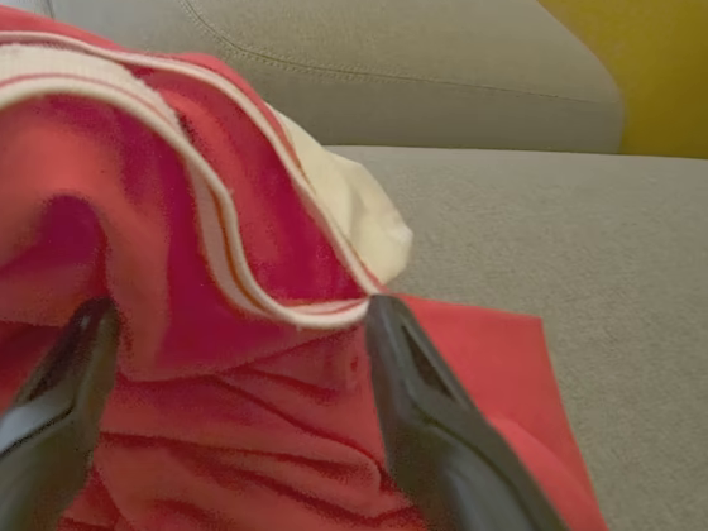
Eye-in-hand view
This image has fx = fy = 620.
farther from viewpoint pixel (641, 276) vs pixel (655, 204): Pixel (655, 204).
line length pixel (323, 15) to pixel (639, 67): 399 mm.
lens-to-pixel (381, 6) distance: 585 mm.
nearest pick (pixel (403, 101), pixel (492, 38)): Pixel (403, 101).
pixel (639, 67) camera distance: 742 mm.
camera-to-pixel (323, 15) distance: 526 mm.
real distance pixel (641, 276) to pixel (403, 101): 227 mm.
pixel (492, 38) distance from pixel (655, 204): 235 mm.
